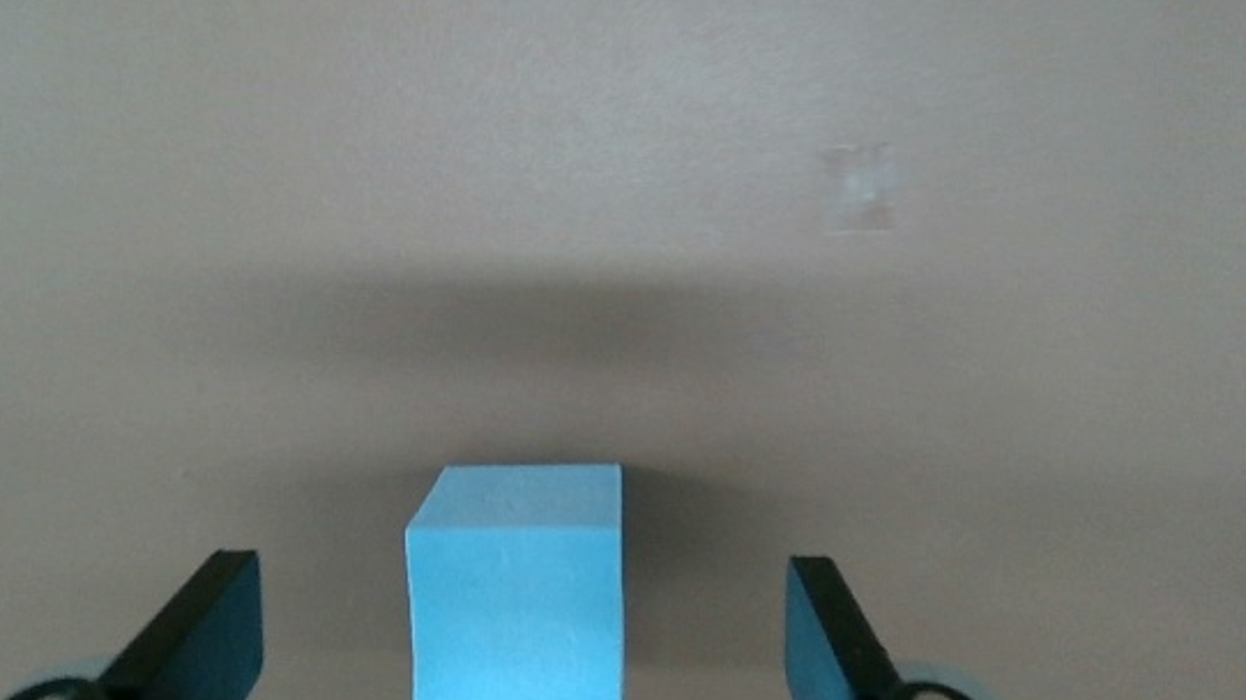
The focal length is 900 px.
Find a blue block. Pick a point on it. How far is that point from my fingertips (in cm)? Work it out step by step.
Where the fingertips would meet: pixel (526, 573), depth: about 16.4 cm
Blue block: pixel (512, 546), depth: about 26.1 cm
Ahead = object depth - fingertip depth = 26.1 - 16.4 = 9.7 cm
Right of the fingertips: about -1.0 cm
Down from the fingertips: about 2.9 cm
Straight-line distance = sqrt(ahead^2 + right^2 + down^2) = sqrt(9.7^2 + (-1.0)^2 + 2.9^2) = 10.2 cm
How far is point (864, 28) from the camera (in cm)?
29.5
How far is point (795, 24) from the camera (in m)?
0.295
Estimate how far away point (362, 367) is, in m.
0.312
